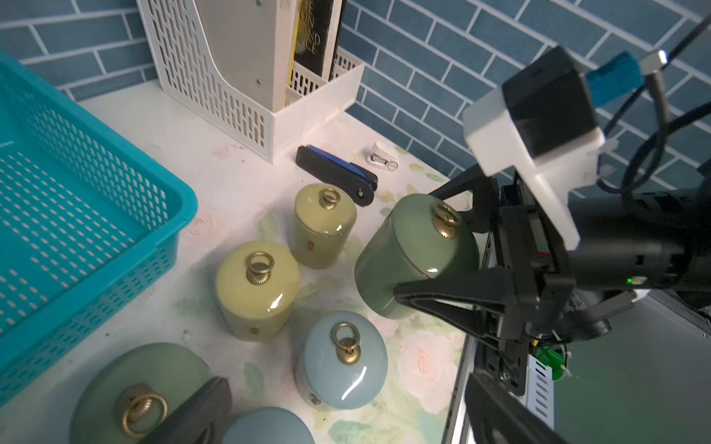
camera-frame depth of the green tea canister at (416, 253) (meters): 0.18
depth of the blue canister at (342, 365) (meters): 0.21
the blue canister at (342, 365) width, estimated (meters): 0.08
